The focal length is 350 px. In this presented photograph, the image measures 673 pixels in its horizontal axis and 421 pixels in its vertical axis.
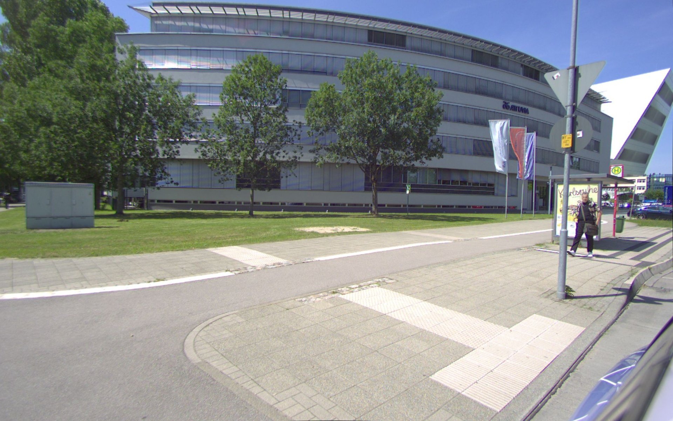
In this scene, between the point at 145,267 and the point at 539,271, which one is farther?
the point at 539,271

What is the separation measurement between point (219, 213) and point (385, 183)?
16.8m

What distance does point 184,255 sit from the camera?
25.6 feet

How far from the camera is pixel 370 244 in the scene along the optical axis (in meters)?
10.2

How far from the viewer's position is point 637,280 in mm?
6596

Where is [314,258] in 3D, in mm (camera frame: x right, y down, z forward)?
(-396, 1128, 7918)

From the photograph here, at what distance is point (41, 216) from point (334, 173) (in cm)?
2450

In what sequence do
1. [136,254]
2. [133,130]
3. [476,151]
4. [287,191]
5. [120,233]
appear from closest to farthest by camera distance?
[136,254] → [120,233] → [133,130] → [287,191] → [476,151]

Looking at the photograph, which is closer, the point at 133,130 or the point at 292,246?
the point at 292,246

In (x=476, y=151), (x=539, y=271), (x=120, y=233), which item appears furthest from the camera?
(x=476, y=151)

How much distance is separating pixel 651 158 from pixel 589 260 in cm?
8904

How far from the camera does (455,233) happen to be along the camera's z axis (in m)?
14.1

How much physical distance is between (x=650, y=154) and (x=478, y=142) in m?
60.4

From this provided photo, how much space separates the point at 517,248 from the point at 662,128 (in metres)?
87.8

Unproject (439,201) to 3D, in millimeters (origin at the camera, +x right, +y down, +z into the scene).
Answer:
(11546, -492, 37350)

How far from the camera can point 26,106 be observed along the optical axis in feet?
67.5

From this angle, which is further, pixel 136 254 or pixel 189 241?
pixel 189 241

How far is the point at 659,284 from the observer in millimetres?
7091

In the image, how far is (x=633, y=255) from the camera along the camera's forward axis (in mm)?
9932

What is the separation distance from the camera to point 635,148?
67723 millimetres

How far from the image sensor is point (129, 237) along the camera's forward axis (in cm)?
1014

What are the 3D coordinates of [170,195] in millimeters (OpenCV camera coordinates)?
(-15481, -1035, 33311)

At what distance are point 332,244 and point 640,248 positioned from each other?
34.3 ft
